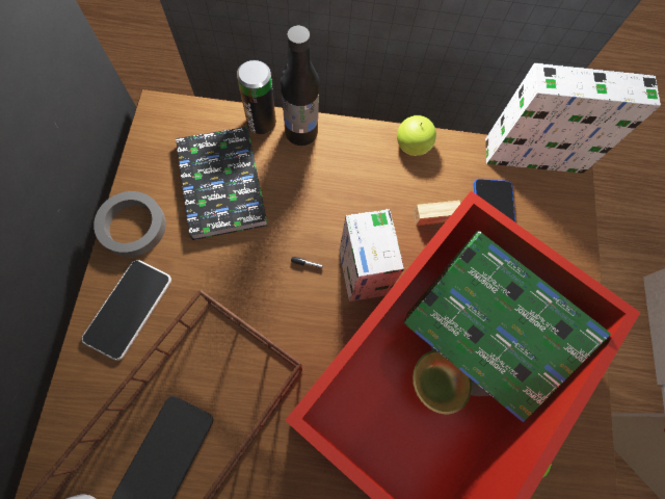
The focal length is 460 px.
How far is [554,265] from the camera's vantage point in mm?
609

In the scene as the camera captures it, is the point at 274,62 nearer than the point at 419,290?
No

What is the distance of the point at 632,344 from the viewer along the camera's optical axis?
1684 mm

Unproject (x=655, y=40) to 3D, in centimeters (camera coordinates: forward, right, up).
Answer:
(216.8, 150.8, 97.8)

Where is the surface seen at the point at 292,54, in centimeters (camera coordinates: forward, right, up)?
(64.8, -5.6, 27.2)

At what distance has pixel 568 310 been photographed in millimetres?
576

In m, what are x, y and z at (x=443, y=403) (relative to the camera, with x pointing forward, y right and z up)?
(0.671, 0.160, -0.223)

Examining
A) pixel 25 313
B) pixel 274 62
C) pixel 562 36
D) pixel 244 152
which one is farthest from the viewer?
pixel 274 62

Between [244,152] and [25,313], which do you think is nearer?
[25,313]

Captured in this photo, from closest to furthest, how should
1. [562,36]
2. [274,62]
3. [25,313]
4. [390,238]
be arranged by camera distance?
[390,238]
[25,313]
[562,36]
[274,62]

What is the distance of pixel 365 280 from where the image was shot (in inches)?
24.85

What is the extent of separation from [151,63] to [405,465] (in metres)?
1.94

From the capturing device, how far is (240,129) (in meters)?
0.82

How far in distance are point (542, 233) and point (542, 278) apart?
181 mm

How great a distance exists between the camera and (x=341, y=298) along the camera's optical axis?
74.7cm

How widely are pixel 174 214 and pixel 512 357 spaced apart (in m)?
0.57

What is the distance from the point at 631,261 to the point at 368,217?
1602 mm

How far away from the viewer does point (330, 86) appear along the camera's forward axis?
3.576ft

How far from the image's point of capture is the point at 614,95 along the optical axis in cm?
66.0

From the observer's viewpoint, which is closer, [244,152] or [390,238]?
[390,238]

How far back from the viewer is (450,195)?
2.680 feet

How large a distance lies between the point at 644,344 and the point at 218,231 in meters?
1.66

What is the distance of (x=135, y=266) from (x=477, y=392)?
1.850ft
